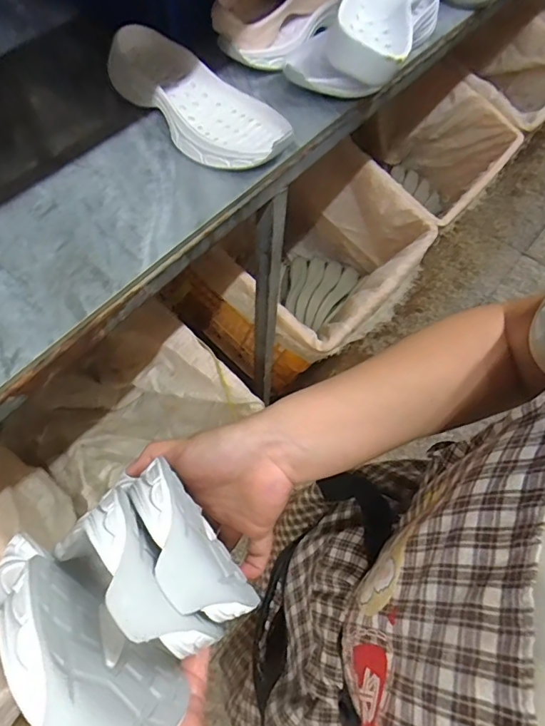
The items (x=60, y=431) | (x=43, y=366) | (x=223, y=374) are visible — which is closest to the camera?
(x=43, y=366)

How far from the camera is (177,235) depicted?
1.767 feet

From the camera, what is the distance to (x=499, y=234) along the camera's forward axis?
1.885m

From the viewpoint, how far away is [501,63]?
1.712 meters

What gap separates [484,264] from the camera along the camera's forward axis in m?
1.800

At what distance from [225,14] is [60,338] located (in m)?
0.477

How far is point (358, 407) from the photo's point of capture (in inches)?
13.15

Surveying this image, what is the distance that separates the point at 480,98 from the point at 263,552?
4.922 ft

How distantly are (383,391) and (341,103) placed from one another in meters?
0.484

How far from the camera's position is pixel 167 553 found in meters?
0.236

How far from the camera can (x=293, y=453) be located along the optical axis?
0.325m

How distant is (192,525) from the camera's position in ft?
0.844

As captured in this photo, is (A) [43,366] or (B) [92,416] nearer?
(A) [43,366]

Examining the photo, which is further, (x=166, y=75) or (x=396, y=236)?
(x=396, y=236)

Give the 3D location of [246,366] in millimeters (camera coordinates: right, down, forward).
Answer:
(-73, 11, 1363)

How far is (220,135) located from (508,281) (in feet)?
4.882

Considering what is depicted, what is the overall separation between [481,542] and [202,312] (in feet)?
3.861

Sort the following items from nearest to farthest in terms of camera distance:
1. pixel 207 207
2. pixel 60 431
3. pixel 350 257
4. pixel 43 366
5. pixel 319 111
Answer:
pixel 43 366 → pixel 207 207 → pixel 319 111 → pixel 60 431 → pixel 350 257

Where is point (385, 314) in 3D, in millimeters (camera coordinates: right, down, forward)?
(266, -115, 1151)

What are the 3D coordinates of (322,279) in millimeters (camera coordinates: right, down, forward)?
(143, -243, 1416)

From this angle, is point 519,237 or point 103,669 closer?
point 103,669

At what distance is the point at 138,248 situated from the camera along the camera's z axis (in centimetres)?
52.7

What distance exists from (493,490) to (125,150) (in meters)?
0.577
